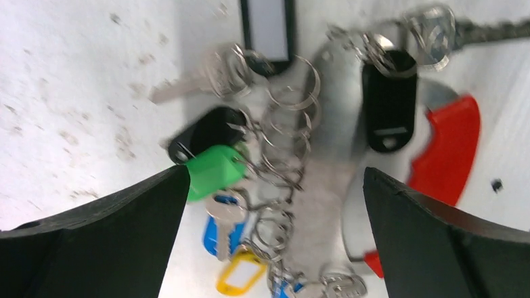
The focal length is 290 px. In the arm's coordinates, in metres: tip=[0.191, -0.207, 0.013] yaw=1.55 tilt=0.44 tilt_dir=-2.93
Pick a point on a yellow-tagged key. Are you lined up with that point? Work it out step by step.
Yellow-tagged key: at (244, 271)
Going straight down, the gripper lands at: (276, 167)
Error right in the picture: about -0.023 m
Error up in the picture: about -0.083 m
Picture right, in the arm's axes = (cos(yaw), sin(yaw)) = (cos(1.55), sin(1.55)) = (0.021, 1.000)
Picture up, in the arm's axes = (-sin(yaw), cos(yaw)) = (-1.000, 0.021)
Move = error right * picture right + error up * picture up = -0.023 * (0.021, 1.000) + (-0.083) * (-1.000, 0.021) = (0.083, -0.025) m
Goal = tip + move = (0.191, -0.207) + (0.083, -0.025) = (0.274, -0.232) m
Distance to move = sqrt(0.083^2 + (-0.025)^2) = 0.087 m
Lined up (within 0.02 m)? 0.087 >= 0.02, so no
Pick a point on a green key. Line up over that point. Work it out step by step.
Green key: at (216, 168)
Going straight down, the gripper lands at: (276, 167)
Error right in the picture: about -0.030 m
Error up in the picture: about 0.002 m
Picture right, in the arm's axes = (cos(yaw), sin(yaw)) = (cos(1.55), sin(1.55)) = (0.021, 1.000)
Picture up, in the arm's axes = (-sin(yaw), cos(yaw)) = (-1.000, 0.021)
Move = error right * picture right + error up * picture up = -0.030 * (0.021, 1.000) + 0.002 * (-1.000, 0.021) = (-0.003, -0.030) m
Goal = tip + move = (0.191, -0.207) + (-0.003, -0.030) = (0.188, -0.237) m
Distance to move = sqrt((-0.003)^2 + (-0.030)^2) = 0.030 m
Lined up to begin with (within 0.02 m)? 0.030 >= 0.02, so no
